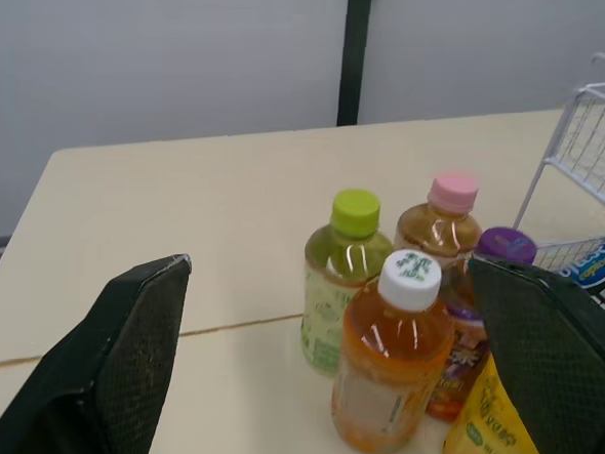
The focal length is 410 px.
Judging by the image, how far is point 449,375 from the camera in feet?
0.86

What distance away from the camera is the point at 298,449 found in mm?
282

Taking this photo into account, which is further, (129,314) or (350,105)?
(350,105)

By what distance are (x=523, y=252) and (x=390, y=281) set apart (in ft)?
0.26

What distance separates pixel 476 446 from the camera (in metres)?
0.23

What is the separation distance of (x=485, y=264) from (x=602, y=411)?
39 millimetres

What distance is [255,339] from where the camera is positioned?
35.0 cm

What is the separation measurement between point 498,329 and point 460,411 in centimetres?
20.5

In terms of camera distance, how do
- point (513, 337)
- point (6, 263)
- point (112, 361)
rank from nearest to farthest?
1. point (112, 361)
2. point (513, 337)
3. point (6, 263)

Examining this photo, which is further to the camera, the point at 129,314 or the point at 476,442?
the point at 476,442

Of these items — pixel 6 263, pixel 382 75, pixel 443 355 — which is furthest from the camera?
pixel 382 75

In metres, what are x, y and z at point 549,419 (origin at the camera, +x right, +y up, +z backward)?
(0.043, -0.034, -0.071)

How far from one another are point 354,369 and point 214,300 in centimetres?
18.9

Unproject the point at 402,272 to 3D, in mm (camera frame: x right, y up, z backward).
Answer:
(50, -22, -202)

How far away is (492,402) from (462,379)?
0.05 m

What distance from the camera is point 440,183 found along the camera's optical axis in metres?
0.27

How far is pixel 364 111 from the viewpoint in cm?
84.1

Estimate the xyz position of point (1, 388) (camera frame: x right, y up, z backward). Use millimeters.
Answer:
(-237, -128, -311)

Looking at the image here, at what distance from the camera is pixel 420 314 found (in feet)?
0.71

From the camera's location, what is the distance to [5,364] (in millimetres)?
326

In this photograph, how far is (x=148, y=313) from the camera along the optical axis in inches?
2.86

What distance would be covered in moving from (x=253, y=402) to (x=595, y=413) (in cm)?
28.0

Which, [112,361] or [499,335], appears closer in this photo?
[112,361]
